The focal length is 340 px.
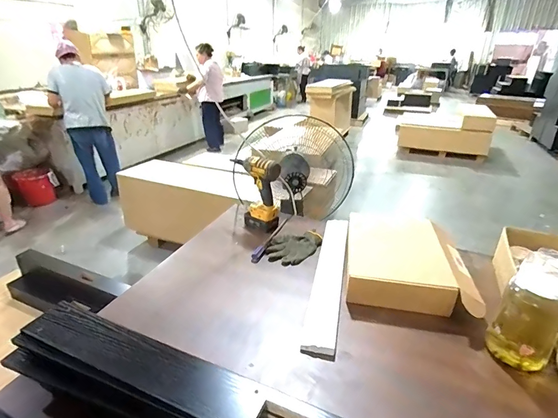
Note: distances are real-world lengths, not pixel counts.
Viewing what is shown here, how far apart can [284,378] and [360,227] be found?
1.825ft

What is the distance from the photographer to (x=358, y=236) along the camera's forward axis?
1.06 metres

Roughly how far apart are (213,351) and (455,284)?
1.884 ft

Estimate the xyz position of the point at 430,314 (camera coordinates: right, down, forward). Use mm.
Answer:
(360, 251, 811)

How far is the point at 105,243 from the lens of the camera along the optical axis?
8.084 feet

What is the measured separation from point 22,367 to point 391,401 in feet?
2.26

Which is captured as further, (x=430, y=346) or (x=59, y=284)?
(x=59, y=284)

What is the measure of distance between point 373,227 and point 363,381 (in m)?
0.50

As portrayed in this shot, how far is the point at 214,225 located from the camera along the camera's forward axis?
1178 millimetres

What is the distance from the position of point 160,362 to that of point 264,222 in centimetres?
65.0

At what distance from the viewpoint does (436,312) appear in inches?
31.78

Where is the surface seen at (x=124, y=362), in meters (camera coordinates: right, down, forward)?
(-0.259, 0.258, 0.575)

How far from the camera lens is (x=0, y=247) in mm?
2174

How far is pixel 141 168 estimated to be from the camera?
2.60 meters

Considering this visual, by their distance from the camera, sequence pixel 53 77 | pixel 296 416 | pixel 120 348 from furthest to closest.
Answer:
1. pixel 53 77
2. pixel 120 348
3. pixel 296 416

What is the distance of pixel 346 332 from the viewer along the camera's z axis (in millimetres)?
778

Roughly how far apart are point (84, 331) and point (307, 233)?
70.1 cm

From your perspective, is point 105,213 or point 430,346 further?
point 105,213

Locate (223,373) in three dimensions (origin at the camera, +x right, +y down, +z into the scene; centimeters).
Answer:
(-8.8, 26.3, 54.4)

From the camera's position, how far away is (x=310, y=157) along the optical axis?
278.3 cm

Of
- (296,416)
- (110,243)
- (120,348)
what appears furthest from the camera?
(110,243)

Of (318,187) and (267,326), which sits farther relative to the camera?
(318,187)

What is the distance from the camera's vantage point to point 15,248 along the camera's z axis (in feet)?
7.26
